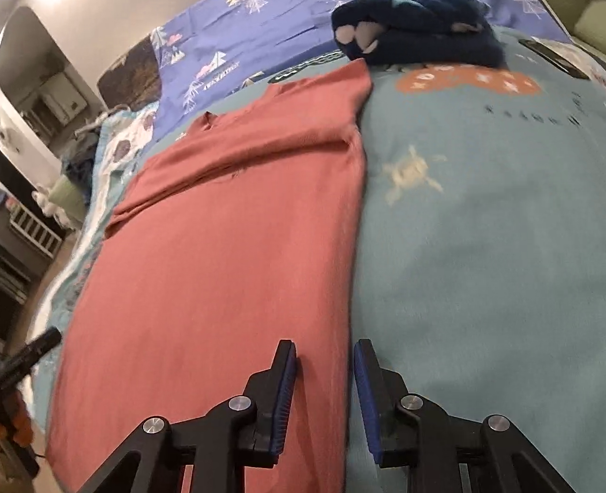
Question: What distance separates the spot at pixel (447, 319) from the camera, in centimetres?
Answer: Roughly 10.5 cm

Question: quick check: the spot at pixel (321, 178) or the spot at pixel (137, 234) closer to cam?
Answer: The spot at pixel (321, 178)

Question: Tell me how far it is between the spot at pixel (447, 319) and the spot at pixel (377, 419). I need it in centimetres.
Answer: Roughly 5.7 cm

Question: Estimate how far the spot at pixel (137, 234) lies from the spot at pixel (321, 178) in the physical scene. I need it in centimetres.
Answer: Roughly 22.3 cm

